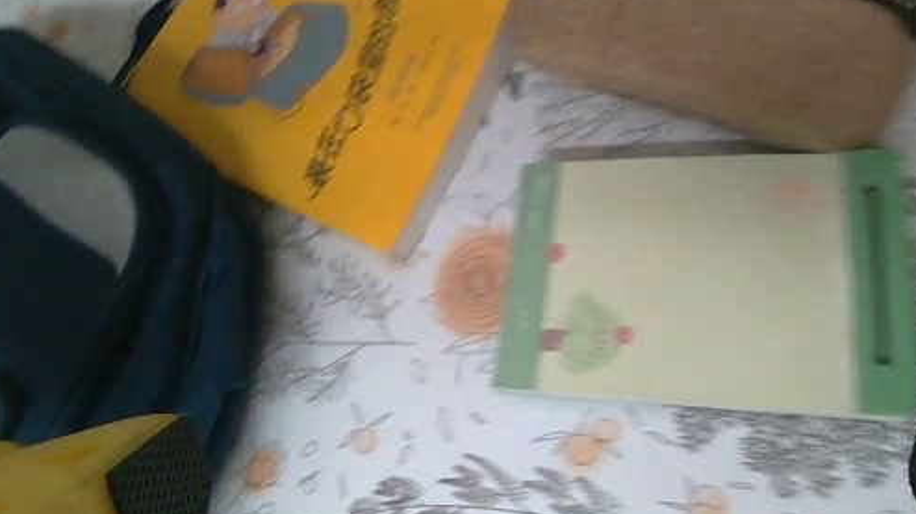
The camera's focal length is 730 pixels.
Moving sideways at a steady speed, the green box @ 720,281 would exit the picture slowest by heading which way, left or right? Answer: left
A card covers exactly one half of the image, right or left. Which half must it be if the green box @ 720,281 is hidden? Answer: right
Could the gripper sweep through the whole left half of the photo and hit the tan case @ 711,39? Answer: no
